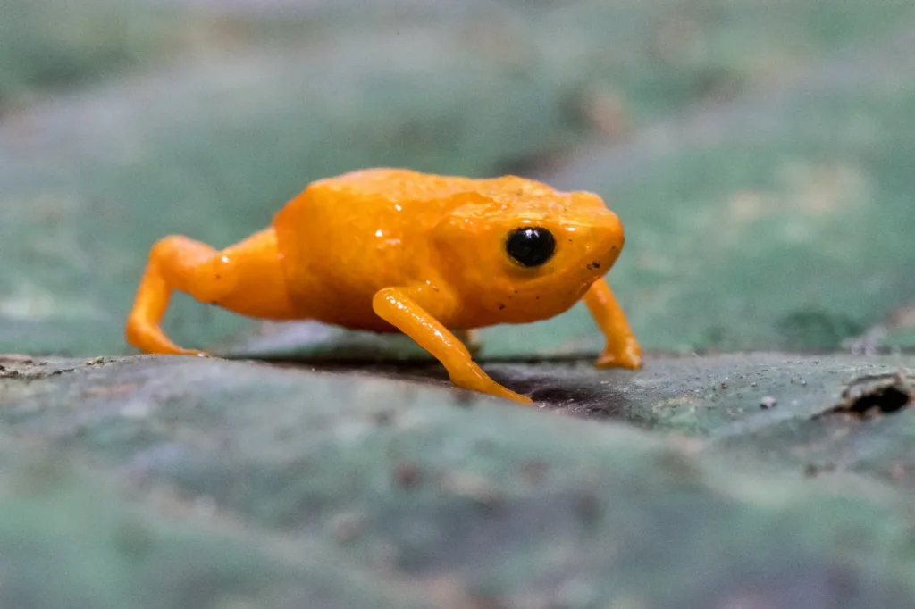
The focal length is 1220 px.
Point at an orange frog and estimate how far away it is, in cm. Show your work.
Pixel: (408, 263)
Edges: (145, 274), (616, 256)
Apparent span = sqrt((616 - 145)**2 + (274 - 256)**2) = 471 px
Actual span ~ 1.7 cm
Distance from the camera = focal length * actual span / apparent span = 1220 * 1.7 / 471 = 4.4 cm
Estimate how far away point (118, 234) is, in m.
0.055
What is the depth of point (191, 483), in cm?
2.8
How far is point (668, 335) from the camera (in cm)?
4.9
